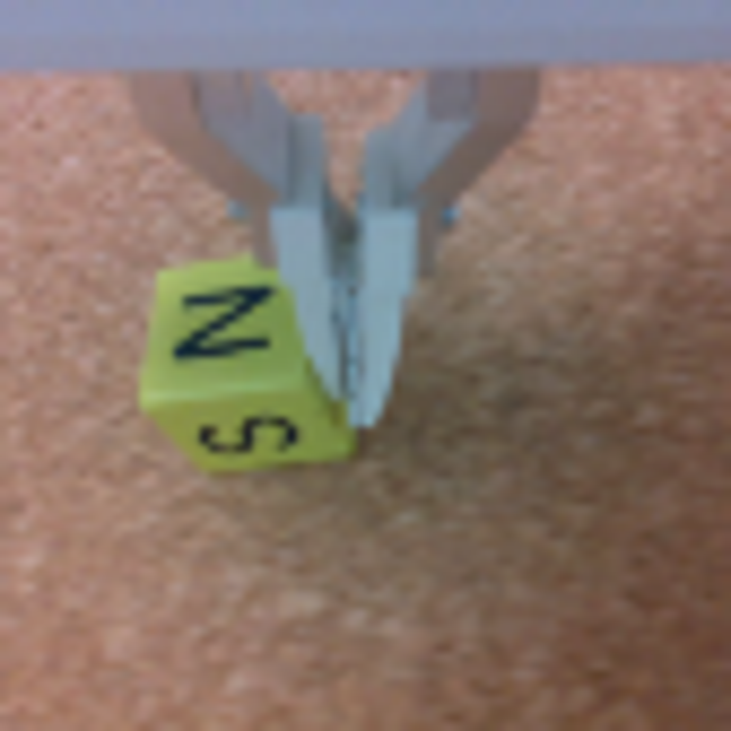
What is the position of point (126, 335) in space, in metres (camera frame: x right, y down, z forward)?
(-0.062, -0.008, 0.231)

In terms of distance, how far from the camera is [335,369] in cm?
23.9

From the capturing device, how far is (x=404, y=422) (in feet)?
0.656

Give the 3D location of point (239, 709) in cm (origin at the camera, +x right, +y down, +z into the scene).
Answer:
(-2.6, 6.6, 17.7)

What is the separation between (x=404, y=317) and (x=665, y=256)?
2.36 inches

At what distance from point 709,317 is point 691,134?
0.171 ft

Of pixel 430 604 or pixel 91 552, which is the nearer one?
pixel 430 604

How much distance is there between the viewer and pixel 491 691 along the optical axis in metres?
0.168

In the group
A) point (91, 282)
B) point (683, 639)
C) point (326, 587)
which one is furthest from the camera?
point (91, 282)

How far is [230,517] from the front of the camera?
19.8cm

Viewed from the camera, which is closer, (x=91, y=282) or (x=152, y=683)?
(x=152, y=683)

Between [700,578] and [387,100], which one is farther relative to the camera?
[387,100]

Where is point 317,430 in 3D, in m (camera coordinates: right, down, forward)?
(-0.016, 0.019, 0.265)

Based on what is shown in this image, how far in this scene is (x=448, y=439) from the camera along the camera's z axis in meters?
0.196

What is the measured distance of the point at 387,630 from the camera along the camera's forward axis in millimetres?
178

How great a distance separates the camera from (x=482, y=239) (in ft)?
0.722

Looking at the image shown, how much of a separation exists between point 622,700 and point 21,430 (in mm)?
148

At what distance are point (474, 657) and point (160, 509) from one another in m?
0.076

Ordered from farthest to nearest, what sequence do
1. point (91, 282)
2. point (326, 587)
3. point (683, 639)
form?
point (91, 282) > point (326, 587) > point (683, 639)

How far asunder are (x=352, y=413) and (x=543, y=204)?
0.076m

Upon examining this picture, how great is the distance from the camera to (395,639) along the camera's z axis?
0.177 meters

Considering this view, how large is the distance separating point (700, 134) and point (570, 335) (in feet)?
0.206

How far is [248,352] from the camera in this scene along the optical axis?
0.247 meters
